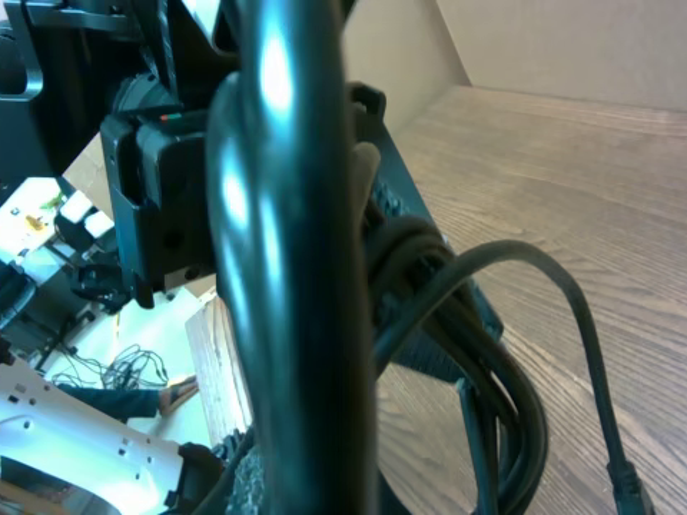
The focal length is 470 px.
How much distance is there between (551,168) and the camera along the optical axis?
706mm

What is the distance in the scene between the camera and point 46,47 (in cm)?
17.4

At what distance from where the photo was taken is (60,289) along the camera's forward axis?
351.5cm

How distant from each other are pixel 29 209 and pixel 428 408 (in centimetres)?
360.6

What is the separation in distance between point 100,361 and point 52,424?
3.151 metres

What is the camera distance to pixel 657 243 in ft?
1.741

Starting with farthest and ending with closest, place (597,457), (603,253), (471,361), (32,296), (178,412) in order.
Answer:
(32,296) > (178,412) > (603,253) > (597,457) > (471,361)

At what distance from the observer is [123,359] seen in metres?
2.943

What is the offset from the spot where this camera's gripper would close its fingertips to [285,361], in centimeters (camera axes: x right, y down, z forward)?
(-0.2, -2.2, -3.9)

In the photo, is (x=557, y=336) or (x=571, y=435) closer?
(x=571, y=435)

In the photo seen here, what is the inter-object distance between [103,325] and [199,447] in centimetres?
351.3

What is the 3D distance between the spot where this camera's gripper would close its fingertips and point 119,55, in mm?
179

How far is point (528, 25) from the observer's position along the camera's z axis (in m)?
0.759

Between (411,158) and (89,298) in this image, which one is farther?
(89,298)

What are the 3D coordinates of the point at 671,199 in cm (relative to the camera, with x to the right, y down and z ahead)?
(38.3, -6.8, 56.0)

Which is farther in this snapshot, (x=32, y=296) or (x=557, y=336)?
(x=32, y=296)

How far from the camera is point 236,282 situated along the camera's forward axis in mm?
58

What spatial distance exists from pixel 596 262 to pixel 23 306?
12.573 ft

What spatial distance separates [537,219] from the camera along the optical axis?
25.69 inches

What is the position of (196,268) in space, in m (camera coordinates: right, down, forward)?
(-0.048, 0.004, 0.150)

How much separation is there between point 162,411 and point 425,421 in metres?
2.040

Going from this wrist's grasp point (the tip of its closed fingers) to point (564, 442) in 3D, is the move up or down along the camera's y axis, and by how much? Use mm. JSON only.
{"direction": "down", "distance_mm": 139}

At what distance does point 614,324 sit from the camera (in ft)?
1.630

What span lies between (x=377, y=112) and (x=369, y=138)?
0.029 metres

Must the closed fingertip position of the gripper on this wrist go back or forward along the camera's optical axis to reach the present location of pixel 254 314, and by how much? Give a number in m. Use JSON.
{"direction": "back", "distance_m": 0.038}

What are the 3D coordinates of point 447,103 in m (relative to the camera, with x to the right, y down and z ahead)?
(0.225, -0.336, 1.026)

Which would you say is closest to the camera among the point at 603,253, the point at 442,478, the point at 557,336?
the point at 442,478
